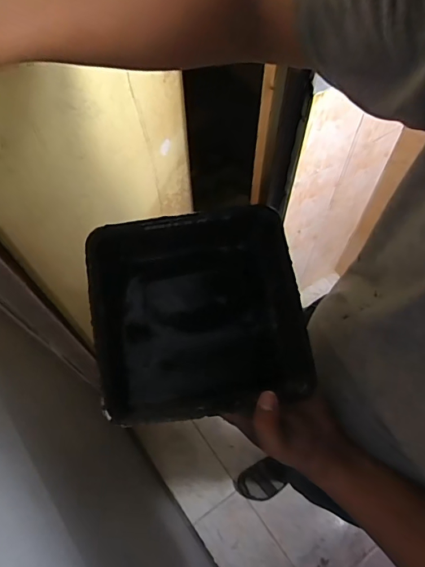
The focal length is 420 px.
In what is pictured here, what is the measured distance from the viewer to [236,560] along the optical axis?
1.32 m

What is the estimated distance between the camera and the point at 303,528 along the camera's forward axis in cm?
135.7

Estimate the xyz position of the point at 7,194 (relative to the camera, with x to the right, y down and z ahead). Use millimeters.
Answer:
(-345, -148, 709)

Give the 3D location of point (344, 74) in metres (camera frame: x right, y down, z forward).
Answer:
(0.104, -0.164, 0.351)

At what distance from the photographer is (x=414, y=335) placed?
1.075ft

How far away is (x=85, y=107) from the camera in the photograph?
770 millimetres

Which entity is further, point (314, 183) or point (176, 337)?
point (314, 183)

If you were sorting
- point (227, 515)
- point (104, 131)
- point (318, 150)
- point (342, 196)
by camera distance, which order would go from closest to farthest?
point (104, 131) → point (318, 150) → point (342, 196) → point (227, 515)

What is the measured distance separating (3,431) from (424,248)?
1.302ft

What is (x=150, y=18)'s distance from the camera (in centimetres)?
38.8

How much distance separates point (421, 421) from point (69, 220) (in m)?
0.78

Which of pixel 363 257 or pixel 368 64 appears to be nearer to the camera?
pixel 368 64

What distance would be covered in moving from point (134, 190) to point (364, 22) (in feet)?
2.83

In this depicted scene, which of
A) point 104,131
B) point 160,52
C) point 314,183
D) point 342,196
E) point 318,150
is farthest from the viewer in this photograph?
point 342,196

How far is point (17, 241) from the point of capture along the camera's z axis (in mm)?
779

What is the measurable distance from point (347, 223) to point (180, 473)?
103.0cm

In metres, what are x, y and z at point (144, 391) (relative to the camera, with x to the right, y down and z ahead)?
(-0.067, 0.105, 0.400)

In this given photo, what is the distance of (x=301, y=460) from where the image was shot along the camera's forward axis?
409 millimetres

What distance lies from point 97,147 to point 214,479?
1.16 metres

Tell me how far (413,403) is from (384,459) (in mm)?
116

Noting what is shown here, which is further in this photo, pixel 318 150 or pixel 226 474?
pixel 226 474

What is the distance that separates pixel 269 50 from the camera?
1.357 feet

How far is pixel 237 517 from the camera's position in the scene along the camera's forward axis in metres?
1.39
